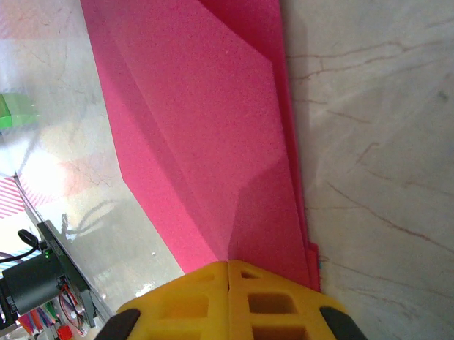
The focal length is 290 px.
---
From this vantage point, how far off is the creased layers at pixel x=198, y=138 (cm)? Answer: 8.3 centimeters.
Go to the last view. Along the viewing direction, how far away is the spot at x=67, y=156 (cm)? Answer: 20.8 centimeters.
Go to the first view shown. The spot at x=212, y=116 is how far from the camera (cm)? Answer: 7.6 centimeters.
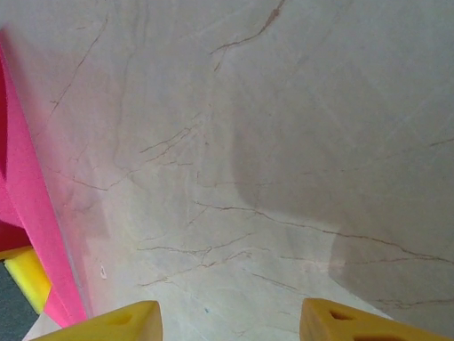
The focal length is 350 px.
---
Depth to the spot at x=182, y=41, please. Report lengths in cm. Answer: 11.4 centimeters.
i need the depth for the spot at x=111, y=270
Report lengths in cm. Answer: 18.4 centimeters.
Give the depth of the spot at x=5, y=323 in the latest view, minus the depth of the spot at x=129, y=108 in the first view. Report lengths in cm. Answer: 5.6 centimeters.
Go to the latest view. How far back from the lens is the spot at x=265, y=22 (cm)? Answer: 9.5 centimeters.
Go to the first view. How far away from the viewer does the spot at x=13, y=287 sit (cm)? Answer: 34.3 centimeters.
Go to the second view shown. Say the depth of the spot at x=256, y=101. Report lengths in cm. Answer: 10.2 centimeters.
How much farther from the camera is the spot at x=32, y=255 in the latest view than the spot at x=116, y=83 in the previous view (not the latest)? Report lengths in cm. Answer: 7.4 centimeters.
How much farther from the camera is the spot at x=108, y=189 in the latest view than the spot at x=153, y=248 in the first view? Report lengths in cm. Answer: 2.5 centimeters.
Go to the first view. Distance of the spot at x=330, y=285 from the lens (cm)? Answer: 6.7 centimeters.
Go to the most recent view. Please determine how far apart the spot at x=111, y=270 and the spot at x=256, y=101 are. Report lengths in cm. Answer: 13.1 centimeters.
